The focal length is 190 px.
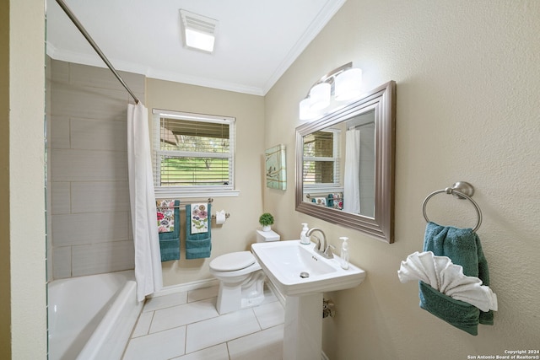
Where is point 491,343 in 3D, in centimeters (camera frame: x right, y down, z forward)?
(72, 53, 61)

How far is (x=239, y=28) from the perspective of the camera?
1.48 meters

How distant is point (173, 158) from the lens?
2.20 m

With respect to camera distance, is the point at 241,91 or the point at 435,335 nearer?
the point at 435,335

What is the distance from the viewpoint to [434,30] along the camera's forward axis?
75 centimetres

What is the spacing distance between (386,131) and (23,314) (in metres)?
1.39

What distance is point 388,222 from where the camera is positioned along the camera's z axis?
89cm

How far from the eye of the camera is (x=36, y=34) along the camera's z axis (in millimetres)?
527

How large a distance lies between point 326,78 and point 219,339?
2.13 metres

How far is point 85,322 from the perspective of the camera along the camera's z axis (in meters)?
1.55

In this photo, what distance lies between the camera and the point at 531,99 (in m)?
0.53

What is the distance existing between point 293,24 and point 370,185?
135cm

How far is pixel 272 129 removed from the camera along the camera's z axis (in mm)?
2234

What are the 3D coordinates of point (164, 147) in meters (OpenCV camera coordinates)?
(-1.23, -0.37, 2.18)

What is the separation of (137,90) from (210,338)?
8.10 ft

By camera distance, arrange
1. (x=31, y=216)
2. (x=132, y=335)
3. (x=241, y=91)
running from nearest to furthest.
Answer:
(x=31, y=216) → (x=132, y=335) → (x=241, y=91)

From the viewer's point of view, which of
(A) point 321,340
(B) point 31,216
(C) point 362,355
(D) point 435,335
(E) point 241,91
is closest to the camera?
(B) point 31,216

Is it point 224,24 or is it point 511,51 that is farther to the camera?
point 224,24

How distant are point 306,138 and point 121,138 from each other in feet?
6.10

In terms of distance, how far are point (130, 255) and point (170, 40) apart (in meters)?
2.09

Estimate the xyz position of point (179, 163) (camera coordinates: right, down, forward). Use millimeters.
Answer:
(-1078, -191, 2221)

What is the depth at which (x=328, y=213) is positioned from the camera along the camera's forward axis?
1.31 meters
